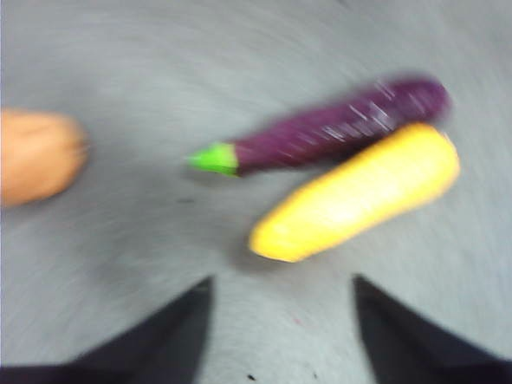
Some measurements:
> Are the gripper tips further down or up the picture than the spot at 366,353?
up
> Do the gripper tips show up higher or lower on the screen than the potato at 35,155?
lower
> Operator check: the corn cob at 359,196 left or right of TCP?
right
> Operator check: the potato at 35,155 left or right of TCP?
left
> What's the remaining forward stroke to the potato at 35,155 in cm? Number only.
12.5
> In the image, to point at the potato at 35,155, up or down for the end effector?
up
